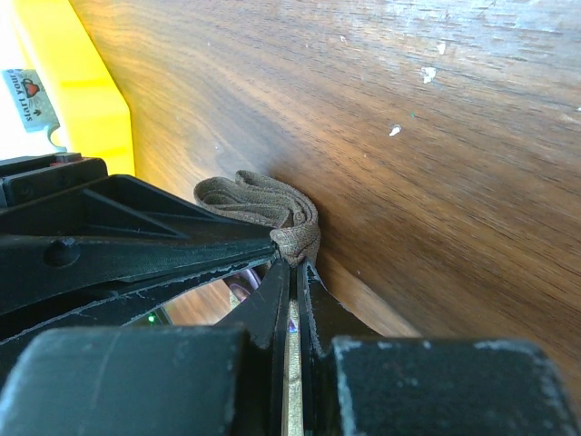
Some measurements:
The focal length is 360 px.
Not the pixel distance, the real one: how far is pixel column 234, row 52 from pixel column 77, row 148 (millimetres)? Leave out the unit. 243
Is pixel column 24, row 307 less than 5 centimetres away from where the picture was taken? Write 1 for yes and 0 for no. 0
